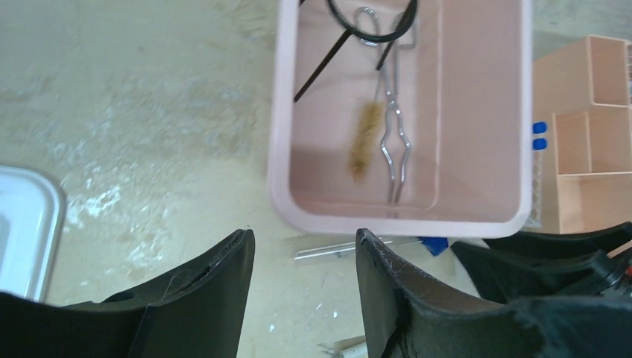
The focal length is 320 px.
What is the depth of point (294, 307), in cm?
34.7
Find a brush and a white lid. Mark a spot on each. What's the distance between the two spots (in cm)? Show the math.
Brush: pixel (361, 154), depth ≈ 37.1 cm
White lid: pixel (31, 197), depth ≈ 27.5 cm
Difference in the image plane ≈ 30.1 cm
Depth difference = 37.1 - 27.5 = 9.6 cm
Total distance = √(difference in the image plane² + depth difference²) = √(30.1² + 9.6²) = 31.6 cm
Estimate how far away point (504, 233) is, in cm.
25.0
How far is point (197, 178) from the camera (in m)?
0.326
